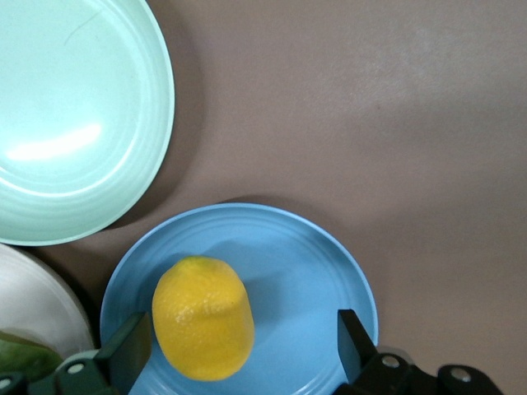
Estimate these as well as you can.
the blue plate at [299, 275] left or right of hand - right
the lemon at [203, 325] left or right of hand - left
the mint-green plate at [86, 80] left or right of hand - left
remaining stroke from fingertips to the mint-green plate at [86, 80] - 2.4 inches
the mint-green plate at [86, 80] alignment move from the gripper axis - left 4.2 inches, then up 5.2 inches
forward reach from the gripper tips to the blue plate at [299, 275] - 2.7 inches
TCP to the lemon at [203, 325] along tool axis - 0.6 inches
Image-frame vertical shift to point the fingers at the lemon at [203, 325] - down
